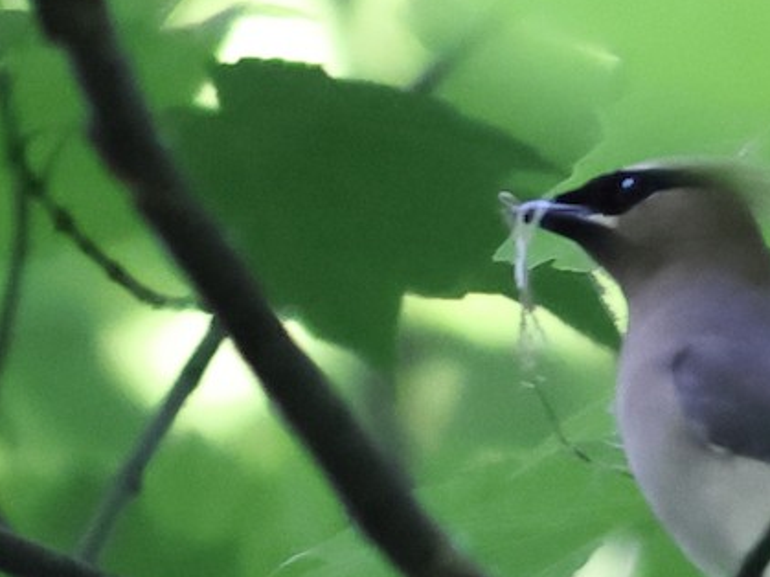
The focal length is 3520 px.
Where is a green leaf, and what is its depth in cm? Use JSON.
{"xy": [351, 193], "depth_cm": 65.1}
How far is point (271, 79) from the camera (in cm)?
65.1
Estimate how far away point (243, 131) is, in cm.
65.3
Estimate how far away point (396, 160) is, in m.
0.651
